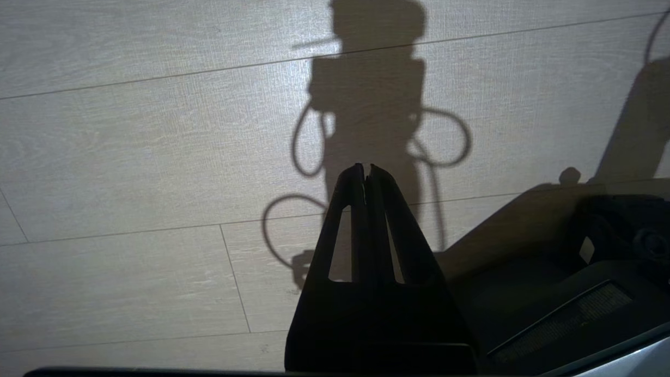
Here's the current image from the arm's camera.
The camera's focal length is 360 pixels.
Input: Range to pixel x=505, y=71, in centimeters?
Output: 40.3 centimeters
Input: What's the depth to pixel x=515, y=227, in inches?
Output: 18.7 inches
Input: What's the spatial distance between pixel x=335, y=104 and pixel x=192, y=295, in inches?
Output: 14.0 inches
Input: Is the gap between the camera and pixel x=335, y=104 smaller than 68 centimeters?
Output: yes
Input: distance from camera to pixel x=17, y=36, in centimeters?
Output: 40.0 centimeters
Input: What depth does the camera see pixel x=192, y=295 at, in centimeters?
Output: 53.1 centimeters
